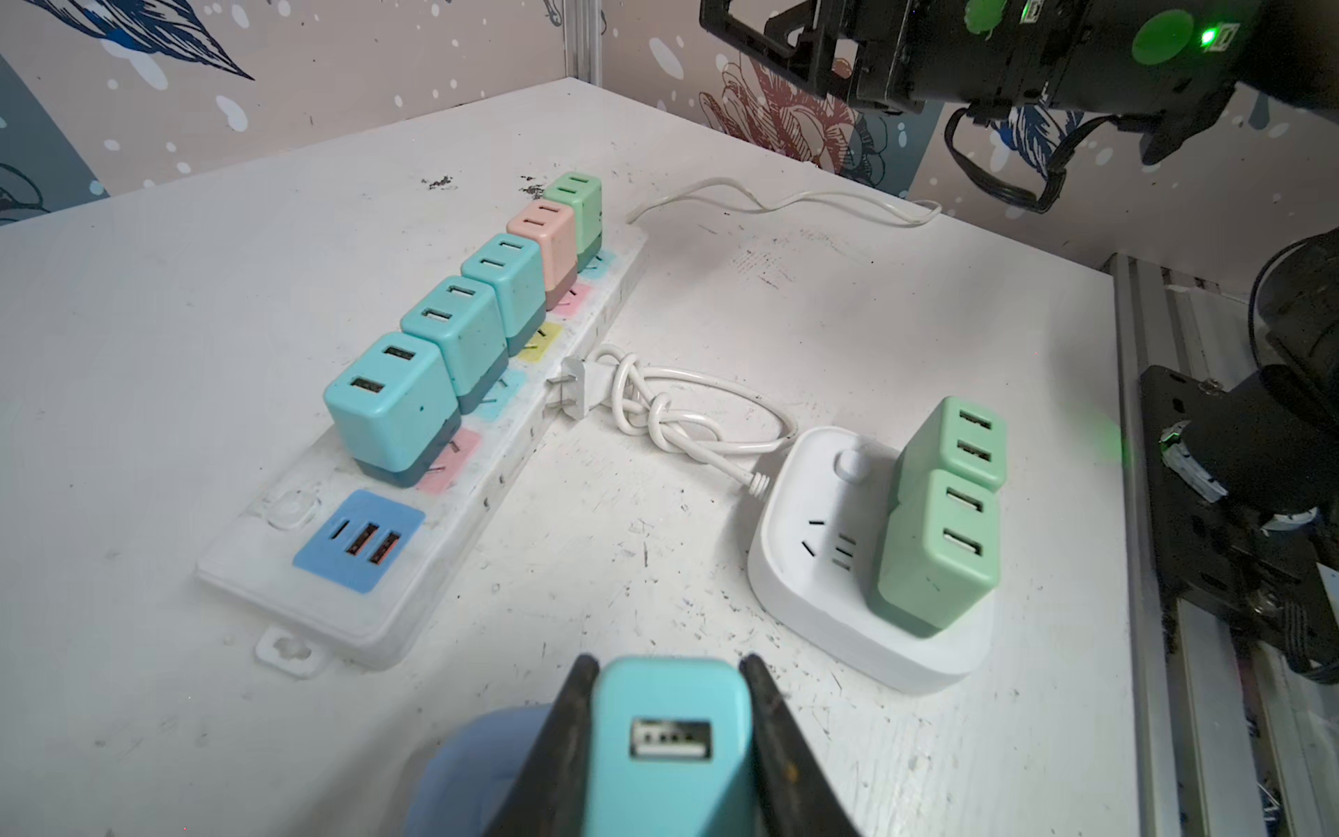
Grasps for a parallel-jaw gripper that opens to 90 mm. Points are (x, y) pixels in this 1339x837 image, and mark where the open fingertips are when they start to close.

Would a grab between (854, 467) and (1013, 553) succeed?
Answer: Yes

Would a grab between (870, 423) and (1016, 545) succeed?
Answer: Yes

